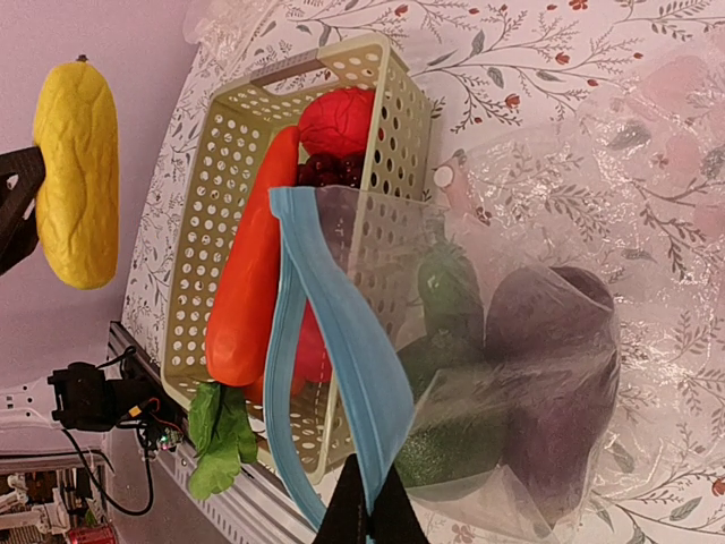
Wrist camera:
Query: Find the distance between pixel (x=380, y=120) and the camera.
Result: 21.5 centimeters.
Query: From this vantage point, how far off is pixel (x=559, y=178)?
Result: 22.8 centimeters.
Query: Determine whether pixel (x=186, y=96) or pixel (x=500, y=241) is closer to the camera.
Result: Pixel (x=500, y=241).
Query: How much distance separates the camera from pixel (x=343, y=35)?
Result: 36.0 centimeters.
Query: Depth of pixel (x=96, y=28) from the viewer?
Result: 45.2 centimeters.
Query: How far is pixel (x=500, y=241) from pixel (x=380, y=120)?
Result: 11.1 centimeters.
Query: How far is pixel (x=265, y=207) from me, looking through this camera?
Result: 23.0 centimeters.
Query: So how far is pixel (x=343, y=35) from pixel (x=559, y=178)?
Result: 27.5 centimeters.
